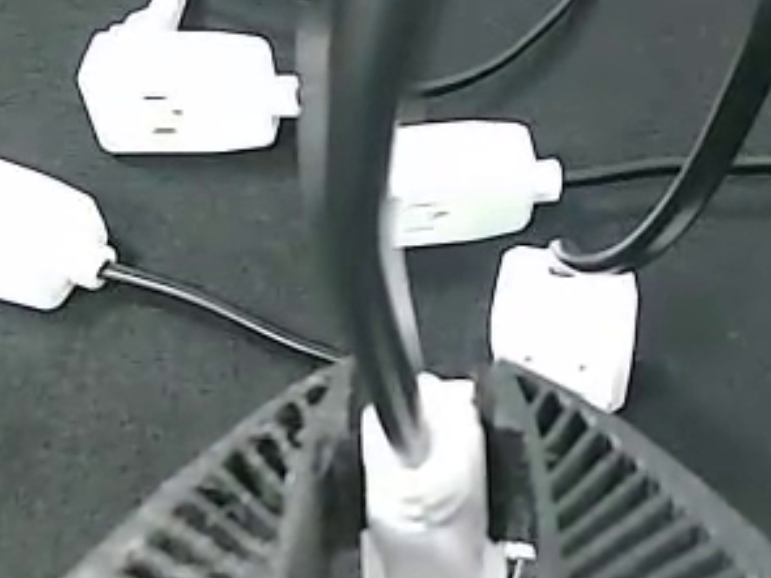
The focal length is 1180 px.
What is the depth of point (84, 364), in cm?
27.6
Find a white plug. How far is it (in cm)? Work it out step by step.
Pixel: (422, 529)
Edge pixels: (367, 499), (487, 499)
Size in pixels = 487 - 367 = 120 px
True size: about 1.3 cm
Distance from the camera = focal length * true size / size in pixels = 1180 * 1.3 / 120 = 12.8 cm
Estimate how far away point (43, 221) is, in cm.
27.9
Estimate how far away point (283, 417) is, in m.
0.121
